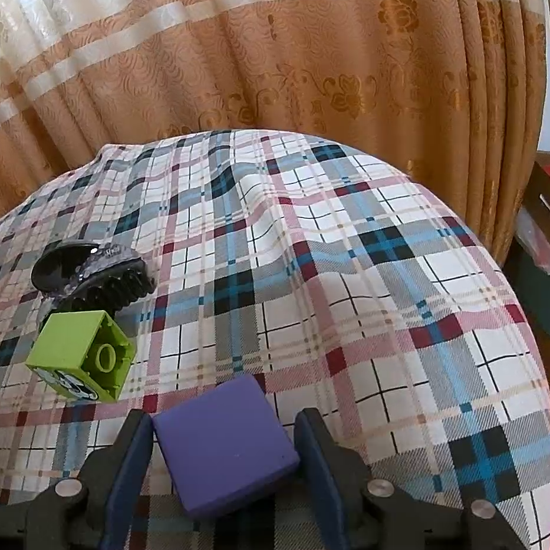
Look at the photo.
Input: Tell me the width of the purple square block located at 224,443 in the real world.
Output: 3.7 centimetres
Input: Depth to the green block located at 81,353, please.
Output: 14.4 centimetres
